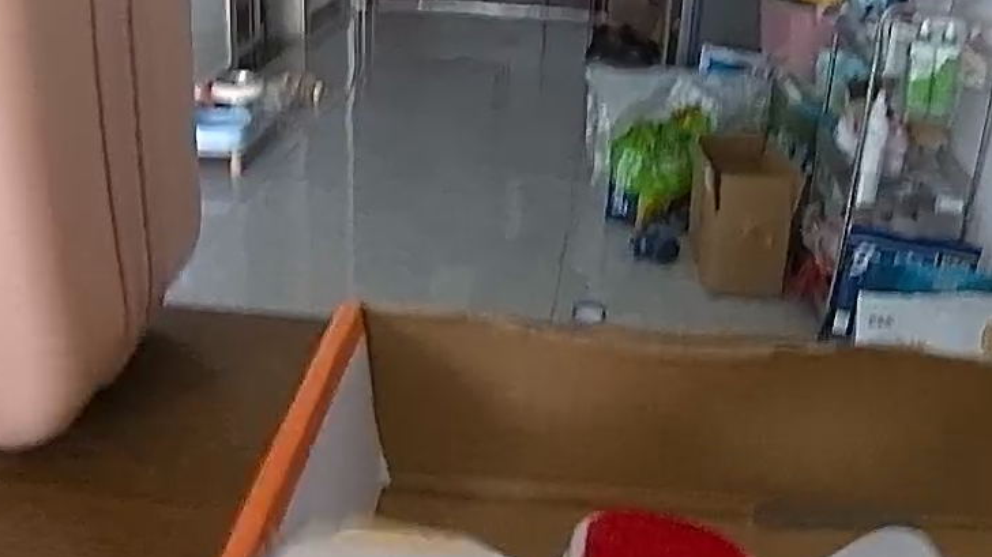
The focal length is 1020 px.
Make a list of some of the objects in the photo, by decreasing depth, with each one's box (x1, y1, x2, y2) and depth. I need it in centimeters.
- white plastic bag: [586, 64, 771, 182]; 253.2 cm
- brown cardboard box: [691, 135, 804, 297]; 202.8 cm

